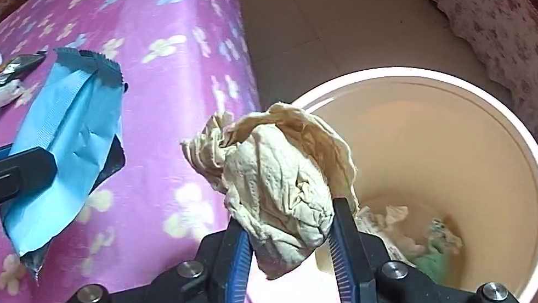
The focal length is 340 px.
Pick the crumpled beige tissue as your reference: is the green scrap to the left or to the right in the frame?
Right
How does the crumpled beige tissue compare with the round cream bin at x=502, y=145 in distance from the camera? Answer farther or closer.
Closer
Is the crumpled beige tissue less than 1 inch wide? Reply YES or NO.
NO
